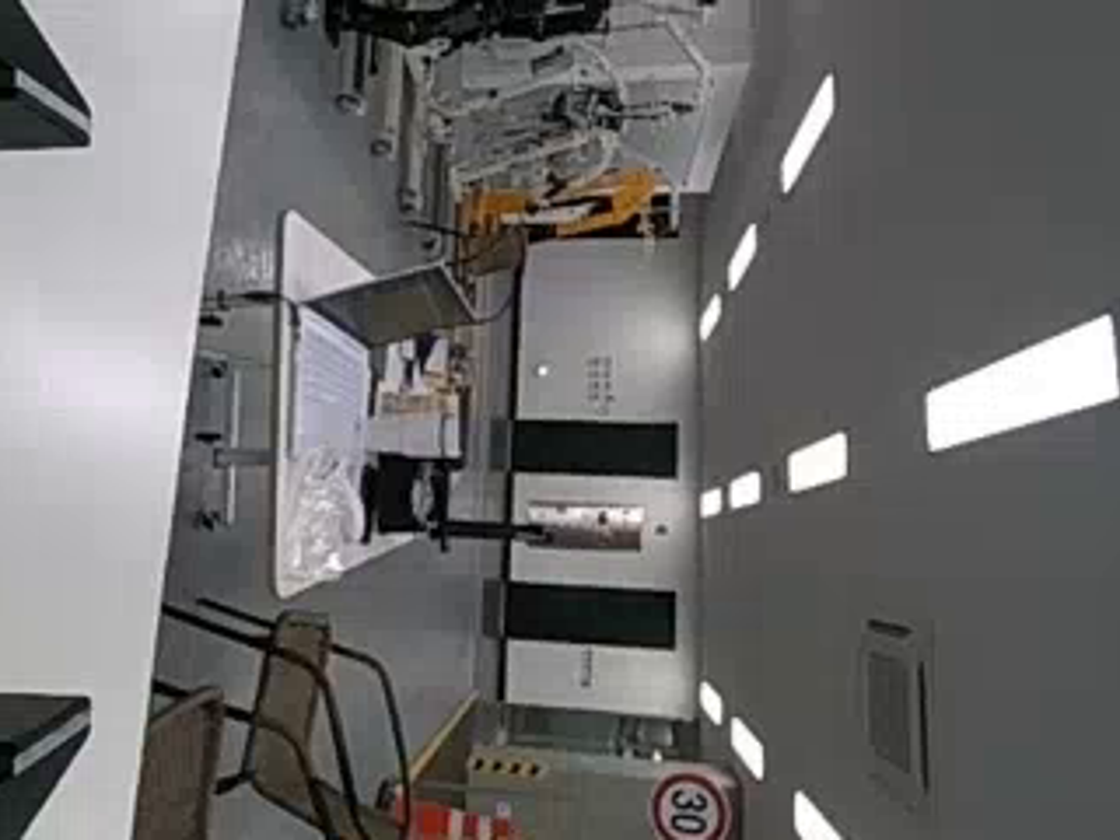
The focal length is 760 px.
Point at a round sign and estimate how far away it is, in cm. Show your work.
Position in the image: (687, 799)
Edge pixels: (652, 806), (729, 806)
Size in pixels = 729 - 652 = 77 px
Actual size ≈ 43.2 cm
Depth = focal length × actual size / size in pixels = 760 × 43.2 / 77 = 426.4 cm
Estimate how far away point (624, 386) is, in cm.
1024.9
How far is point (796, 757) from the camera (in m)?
5.395
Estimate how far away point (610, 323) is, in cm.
1036.1
